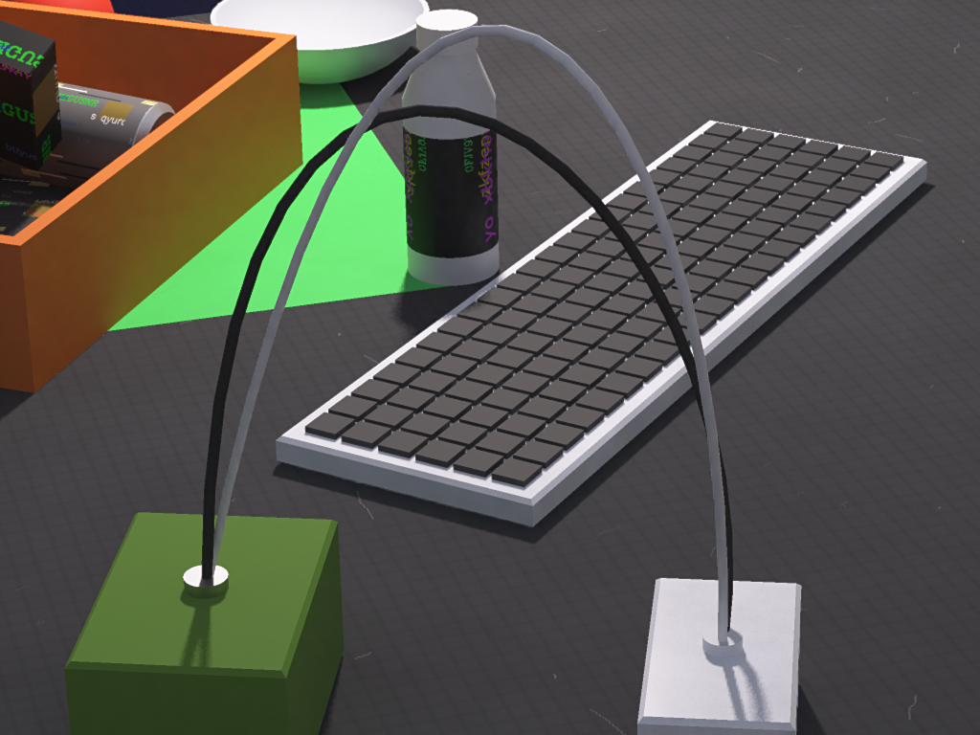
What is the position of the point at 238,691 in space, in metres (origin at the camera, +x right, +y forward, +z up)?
(-0.089, 1.054, -0.114)

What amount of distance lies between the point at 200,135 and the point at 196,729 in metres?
0.52

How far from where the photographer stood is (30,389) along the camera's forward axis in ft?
4.57

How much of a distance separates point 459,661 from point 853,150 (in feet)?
1.74

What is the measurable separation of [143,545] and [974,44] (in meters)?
0.83

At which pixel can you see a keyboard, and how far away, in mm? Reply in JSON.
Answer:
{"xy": [597, 328], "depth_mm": 1407}

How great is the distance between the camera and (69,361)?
1.42m

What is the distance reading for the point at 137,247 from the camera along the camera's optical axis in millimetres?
1468

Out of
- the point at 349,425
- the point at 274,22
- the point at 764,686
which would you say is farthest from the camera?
the point at 274,22

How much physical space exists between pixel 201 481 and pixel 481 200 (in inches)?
9.72

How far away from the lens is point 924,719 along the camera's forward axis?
3.694 feet

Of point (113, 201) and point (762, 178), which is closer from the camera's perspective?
point (113, 201)

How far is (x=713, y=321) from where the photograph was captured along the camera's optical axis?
4.628 ft

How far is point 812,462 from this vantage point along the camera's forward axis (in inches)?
51.74

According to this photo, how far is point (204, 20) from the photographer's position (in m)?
1.86

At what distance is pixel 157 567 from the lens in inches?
44.00

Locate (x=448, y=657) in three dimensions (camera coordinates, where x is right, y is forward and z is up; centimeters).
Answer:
(-1.6, 117.3, -11.4)

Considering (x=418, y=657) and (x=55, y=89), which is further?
(x=55, y=89)
